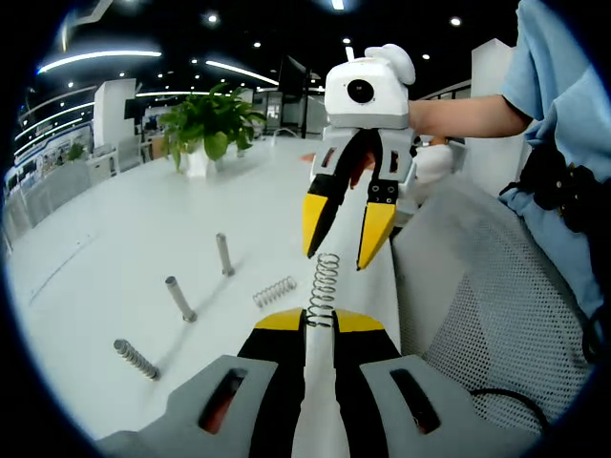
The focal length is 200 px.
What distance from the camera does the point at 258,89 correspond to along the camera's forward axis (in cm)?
515.6

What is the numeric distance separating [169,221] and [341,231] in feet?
1.124

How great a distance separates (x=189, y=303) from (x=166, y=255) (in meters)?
0.115

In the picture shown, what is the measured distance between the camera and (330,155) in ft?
0.586

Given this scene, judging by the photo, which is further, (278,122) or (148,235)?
(278,122)

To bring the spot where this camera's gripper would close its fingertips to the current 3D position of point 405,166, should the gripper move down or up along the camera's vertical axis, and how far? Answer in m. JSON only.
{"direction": "up", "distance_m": 0.104}

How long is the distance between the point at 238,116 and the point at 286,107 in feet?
18.055

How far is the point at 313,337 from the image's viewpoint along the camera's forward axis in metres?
0.178

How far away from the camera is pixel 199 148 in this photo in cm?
52.5

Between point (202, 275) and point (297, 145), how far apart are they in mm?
1174

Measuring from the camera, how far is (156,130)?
146.88 inches

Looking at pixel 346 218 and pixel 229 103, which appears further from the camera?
pixel 229 103

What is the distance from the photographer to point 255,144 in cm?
122.3

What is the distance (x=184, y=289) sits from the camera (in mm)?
204

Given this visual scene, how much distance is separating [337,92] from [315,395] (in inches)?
10.23

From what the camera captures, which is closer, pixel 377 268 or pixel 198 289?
pixel 198 289

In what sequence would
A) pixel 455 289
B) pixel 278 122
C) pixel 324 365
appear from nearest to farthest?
pixel 324 365, pixel 455 289, pixel 278 122

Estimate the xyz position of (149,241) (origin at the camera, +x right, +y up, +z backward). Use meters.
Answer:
(-0.293, -0.035, -0.271)

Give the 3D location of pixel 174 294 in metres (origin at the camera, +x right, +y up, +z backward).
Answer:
(-0.130, -0.067, -0.146)

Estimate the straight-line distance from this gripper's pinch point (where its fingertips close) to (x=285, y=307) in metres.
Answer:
0.104

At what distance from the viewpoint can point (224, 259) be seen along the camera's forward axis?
227 millimetres

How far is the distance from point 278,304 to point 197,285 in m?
0.107

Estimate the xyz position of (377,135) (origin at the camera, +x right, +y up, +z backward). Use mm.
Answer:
(61, 83, -174)

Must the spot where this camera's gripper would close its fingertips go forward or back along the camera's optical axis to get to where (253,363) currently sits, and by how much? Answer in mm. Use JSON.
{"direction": "back", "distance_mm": 59}

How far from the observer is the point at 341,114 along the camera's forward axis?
0.551ft

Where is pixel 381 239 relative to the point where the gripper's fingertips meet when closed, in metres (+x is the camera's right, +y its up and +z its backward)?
(0.045, 0.046, -0.023)

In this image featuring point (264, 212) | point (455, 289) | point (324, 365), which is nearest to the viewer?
point (324, 365)
